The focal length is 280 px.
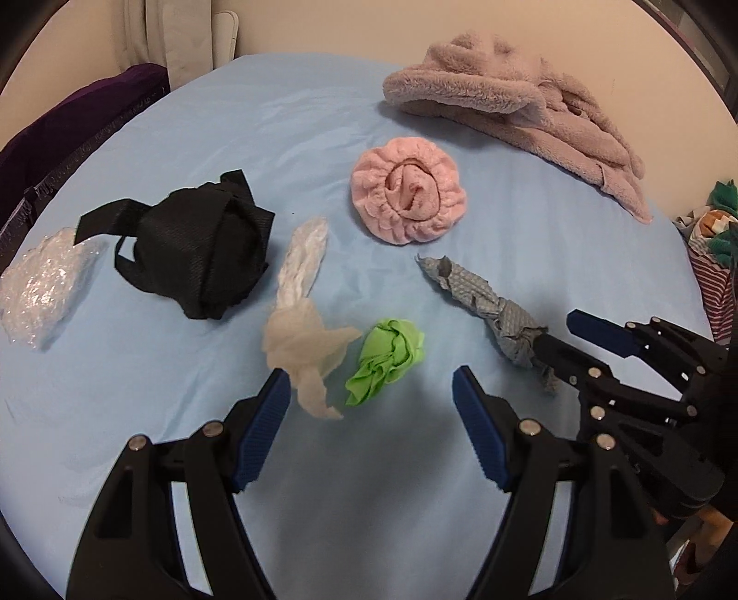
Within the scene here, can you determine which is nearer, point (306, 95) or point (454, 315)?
point (454, 315)

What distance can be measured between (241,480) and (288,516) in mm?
98

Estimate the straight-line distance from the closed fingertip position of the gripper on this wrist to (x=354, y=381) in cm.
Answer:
2.1

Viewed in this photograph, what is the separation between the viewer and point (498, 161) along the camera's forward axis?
0.31 meters

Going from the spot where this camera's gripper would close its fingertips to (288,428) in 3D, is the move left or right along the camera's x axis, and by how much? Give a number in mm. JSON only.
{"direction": "left", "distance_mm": 48}

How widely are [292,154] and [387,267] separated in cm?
16.7

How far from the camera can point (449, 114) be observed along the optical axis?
33.9 cm

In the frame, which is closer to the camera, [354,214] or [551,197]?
[354,214]

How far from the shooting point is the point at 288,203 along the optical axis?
0.741ft

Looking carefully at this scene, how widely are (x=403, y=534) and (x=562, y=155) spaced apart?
1.648ft

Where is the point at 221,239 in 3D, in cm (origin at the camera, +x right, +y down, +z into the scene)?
(-7.7, -3.1, 12.8)

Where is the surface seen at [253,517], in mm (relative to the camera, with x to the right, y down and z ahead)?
(-70, 129, 119)

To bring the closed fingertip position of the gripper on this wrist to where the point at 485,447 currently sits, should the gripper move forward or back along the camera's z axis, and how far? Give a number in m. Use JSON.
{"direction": "back", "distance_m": 0.053}

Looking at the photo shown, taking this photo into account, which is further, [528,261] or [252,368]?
[528,261]

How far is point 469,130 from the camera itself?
1.125ft

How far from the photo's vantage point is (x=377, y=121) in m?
0.31

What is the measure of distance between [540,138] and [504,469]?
1.488ft

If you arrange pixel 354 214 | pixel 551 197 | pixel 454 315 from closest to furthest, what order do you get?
pixel 454 315, pixel 354 214, pixel 551 197

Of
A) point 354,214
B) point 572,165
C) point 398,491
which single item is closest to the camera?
point 398,491

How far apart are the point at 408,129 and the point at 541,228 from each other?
0.20 metres

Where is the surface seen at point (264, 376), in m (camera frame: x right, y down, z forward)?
(-0.066, 0.047, 0.161)

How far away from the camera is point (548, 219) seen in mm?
272

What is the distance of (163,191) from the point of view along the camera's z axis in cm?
22.1

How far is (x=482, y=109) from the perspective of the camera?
235 mm

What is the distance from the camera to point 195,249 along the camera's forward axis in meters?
0.12

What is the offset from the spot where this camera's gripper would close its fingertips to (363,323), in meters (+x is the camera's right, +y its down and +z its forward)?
(-0.005, -0.019, 0.055)

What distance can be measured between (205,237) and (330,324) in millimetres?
95
